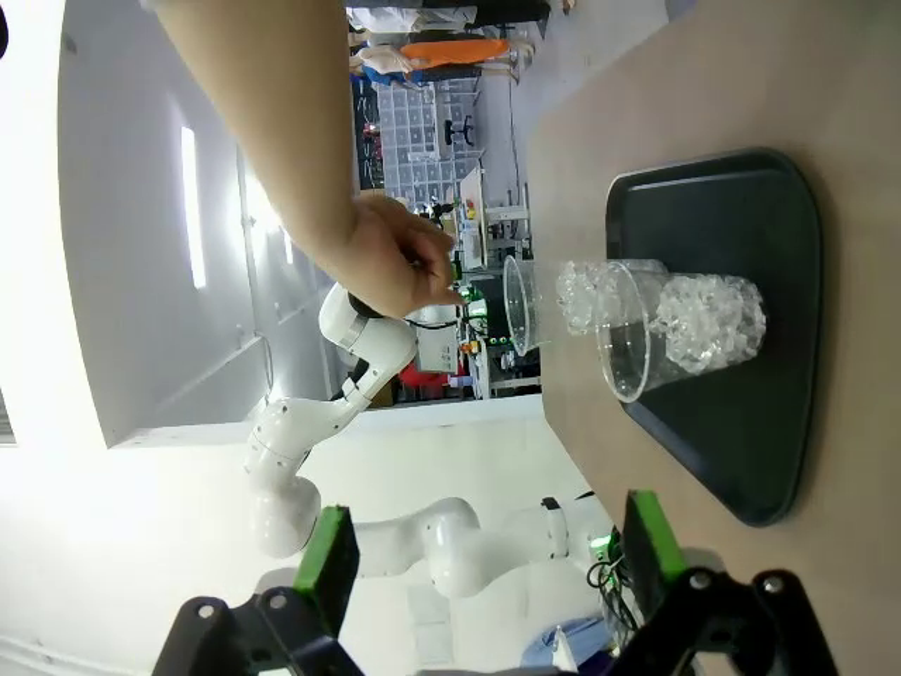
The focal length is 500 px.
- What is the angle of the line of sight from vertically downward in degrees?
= 86
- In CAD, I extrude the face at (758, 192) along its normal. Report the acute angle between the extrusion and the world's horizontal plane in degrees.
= 89
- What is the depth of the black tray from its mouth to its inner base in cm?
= 1.5
